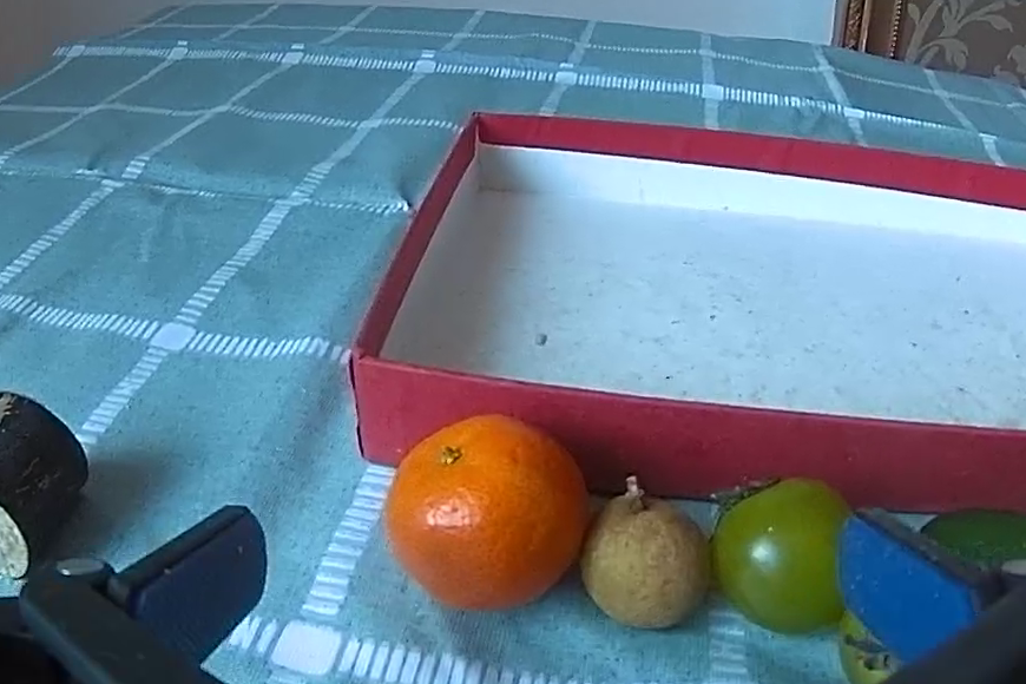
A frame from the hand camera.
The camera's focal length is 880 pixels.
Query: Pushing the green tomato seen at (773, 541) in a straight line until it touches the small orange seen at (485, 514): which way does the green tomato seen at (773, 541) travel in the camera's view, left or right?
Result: Left
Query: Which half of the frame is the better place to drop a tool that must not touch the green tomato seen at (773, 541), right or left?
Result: Left
